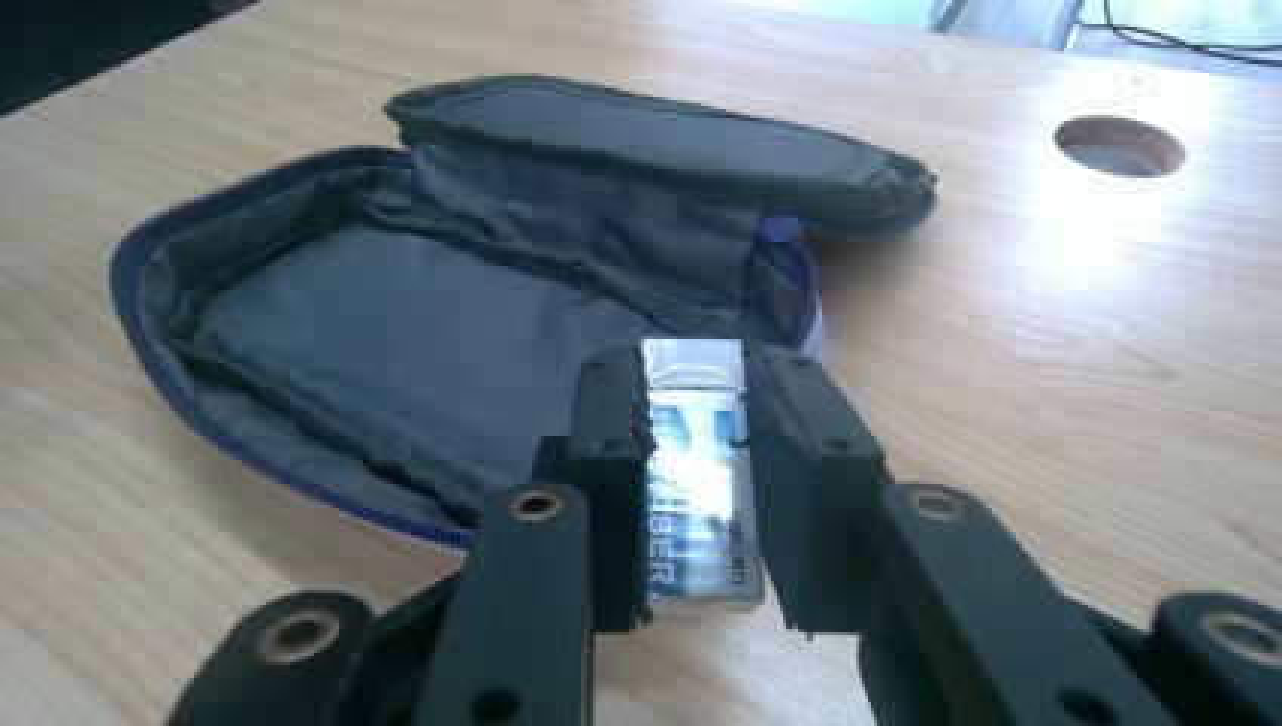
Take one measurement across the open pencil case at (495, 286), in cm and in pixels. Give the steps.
Actual size ≈ 23.2 cm
Opposite edges: (204, 434), (808, 128)
Size in pixels = √((808 − 204)² + (434 − 128)²) = 677 px
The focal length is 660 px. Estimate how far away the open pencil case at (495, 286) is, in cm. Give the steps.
Depth = focal length × actual size ÷ size in pixels = 660 × 23.2 ÷ 677 = 22.6 cm
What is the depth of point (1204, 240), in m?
0.242
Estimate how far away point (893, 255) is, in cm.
24.8
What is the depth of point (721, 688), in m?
0.153
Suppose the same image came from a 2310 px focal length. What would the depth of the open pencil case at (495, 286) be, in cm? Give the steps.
Depth = focal length × actual size ÷ size in pixels = 2310 × 23.2 ÷ 677 = 79.2 cm
